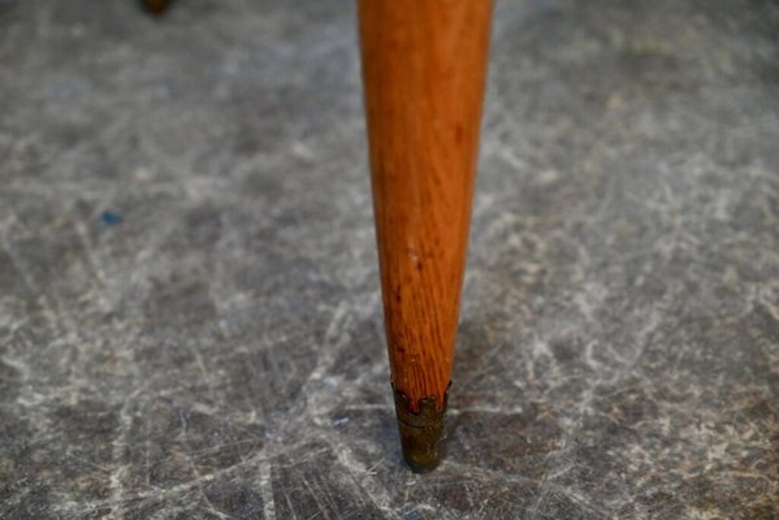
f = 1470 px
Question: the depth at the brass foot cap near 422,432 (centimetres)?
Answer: 58.8 cm

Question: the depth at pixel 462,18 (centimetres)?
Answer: 49.0 cm

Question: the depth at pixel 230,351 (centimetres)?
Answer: 66.7 cm

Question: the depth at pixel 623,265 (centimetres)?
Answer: 70.3 cm

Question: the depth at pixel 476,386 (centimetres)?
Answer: 64.5 cm

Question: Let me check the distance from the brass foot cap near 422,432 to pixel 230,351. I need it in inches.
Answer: 4.7 in

